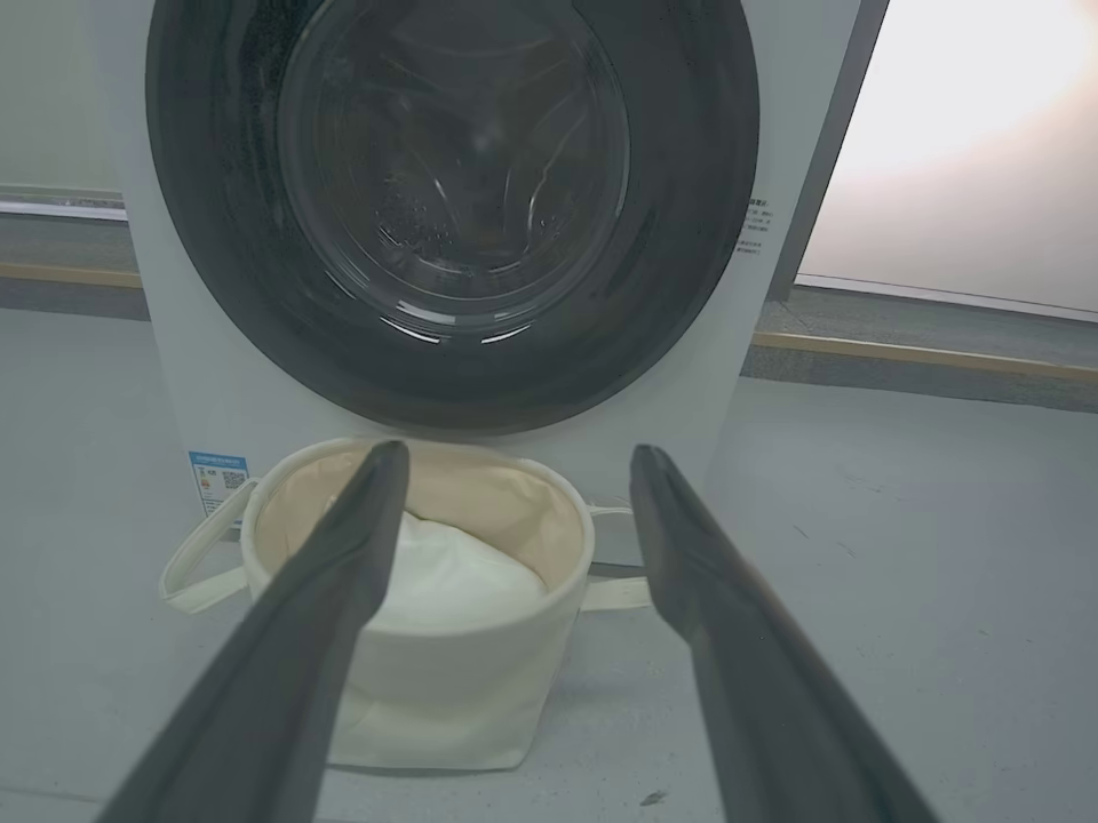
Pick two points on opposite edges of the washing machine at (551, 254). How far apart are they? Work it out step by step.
True span ~ 60.0 cm
Endpoints: (136, 254), (777, 254)
Span in pixels = 777 - 136 = 641 px
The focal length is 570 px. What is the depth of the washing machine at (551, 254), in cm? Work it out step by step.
Depth = focal length * true span / span in pixels = 570 * 60.0 / 641 = 53.4 cm
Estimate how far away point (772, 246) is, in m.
0.507
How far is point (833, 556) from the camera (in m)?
0.838
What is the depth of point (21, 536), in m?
0.720
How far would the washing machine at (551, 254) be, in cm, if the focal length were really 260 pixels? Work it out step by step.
Depth = focal length * true span / span in pixels = 260 * 60.0 / 641 = 24.3 cm
